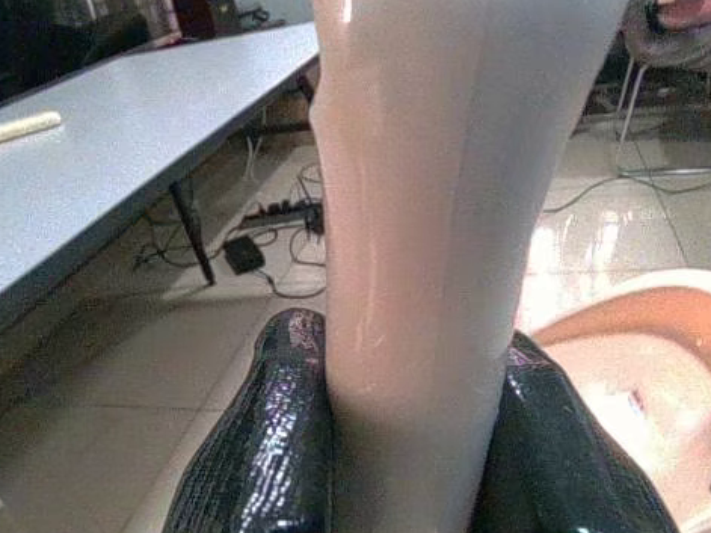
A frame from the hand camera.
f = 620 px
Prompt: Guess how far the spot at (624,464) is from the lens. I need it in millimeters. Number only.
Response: 65

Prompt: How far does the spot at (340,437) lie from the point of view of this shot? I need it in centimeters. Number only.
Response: 7.0

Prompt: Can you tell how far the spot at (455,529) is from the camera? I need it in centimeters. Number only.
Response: 7.9

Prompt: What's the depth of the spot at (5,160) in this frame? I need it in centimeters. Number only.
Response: 81.3

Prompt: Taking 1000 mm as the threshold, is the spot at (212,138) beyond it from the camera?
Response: no

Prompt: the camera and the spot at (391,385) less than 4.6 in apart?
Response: yes

